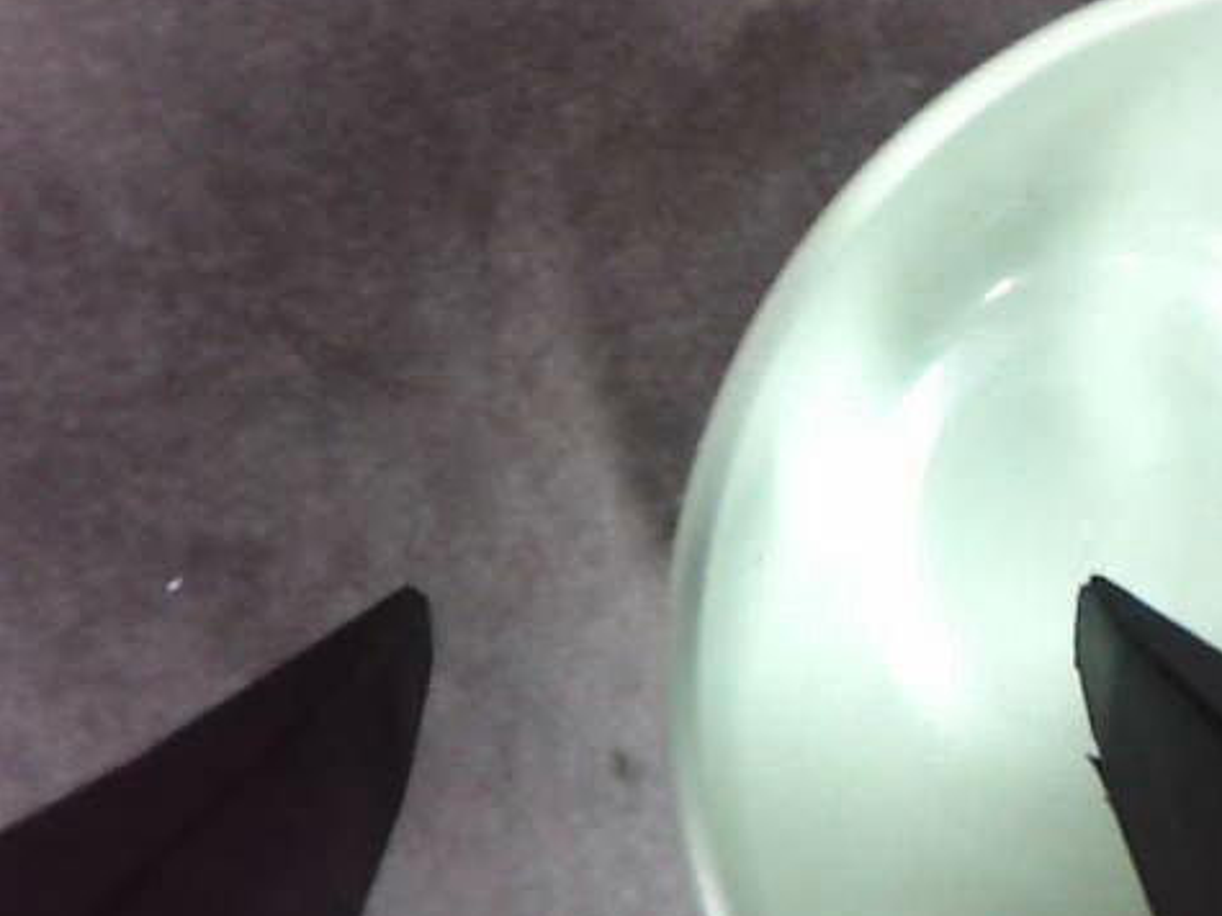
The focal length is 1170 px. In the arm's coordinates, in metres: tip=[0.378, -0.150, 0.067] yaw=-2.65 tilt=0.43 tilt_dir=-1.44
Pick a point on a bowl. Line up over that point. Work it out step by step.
Bowl: at (1182, 315)
Where the gripper would land: (763, 612)
Offset right in the image ≈ 0.065 m
Offset up in the image ≈ 0.034 m
Image right, in the arm's axes = (cos(yaw), sin(yaw)) = (cos(-2.65), sin(-2.65)) = (-0.882, -0.472)
Image up, in the arm's axes = (-sin(yaw), cos(yaw)) = (0.472, -0.882)
Move = offset right × image right + offset up × image up = 0.065 × (-0.882, -0.472) + 0.034 × (0.472, -0.882) = (-0.041, -0.061) m
New position = tip + move = (0.378, -0.150) + (-0.041, -0.061) = (0.337, -0.211) m
Length of the move = √((-0.041)² + (-0.061)²) = 0.073 m
Lined up already (within 0.02 m)? 0.073 ≥ 0.02, so no
